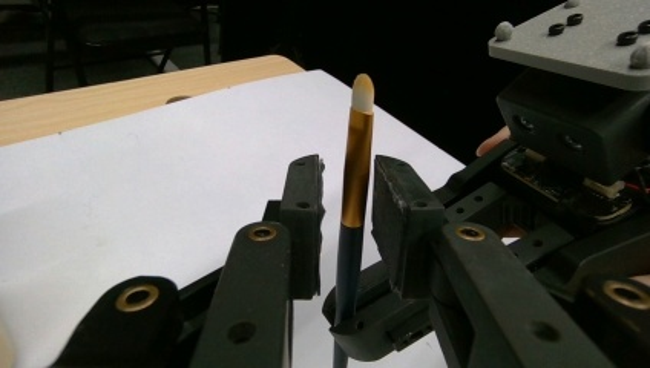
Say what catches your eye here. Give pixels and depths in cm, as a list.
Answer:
- thin brush (356, 177): 9.4 cm

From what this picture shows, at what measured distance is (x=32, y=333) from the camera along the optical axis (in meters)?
0.21

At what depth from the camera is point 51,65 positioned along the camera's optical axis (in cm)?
109.7

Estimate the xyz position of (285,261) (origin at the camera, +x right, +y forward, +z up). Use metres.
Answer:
(-0.008, 0.064, -0.015)

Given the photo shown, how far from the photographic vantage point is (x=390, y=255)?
9.1 centimetres

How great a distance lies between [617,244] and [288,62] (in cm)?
58.5

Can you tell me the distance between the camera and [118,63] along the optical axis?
154.1cm

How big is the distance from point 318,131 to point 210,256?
232 millimetres

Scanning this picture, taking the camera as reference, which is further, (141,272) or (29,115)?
(29,115)

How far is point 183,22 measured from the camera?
3.619 ft

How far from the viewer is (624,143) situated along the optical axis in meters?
0.10

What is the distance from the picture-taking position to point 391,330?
0.404ft

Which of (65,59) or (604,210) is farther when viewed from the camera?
(65,59)

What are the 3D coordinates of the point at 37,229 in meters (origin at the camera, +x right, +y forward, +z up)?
(-0.219, 0.252, -0.034)

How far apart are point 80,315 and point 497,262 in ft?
0.85

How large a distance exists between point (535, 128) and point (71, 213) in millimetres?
322

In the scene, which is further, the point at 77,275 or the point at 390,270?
the point at 77,275

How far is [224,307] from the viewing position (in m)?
0.05
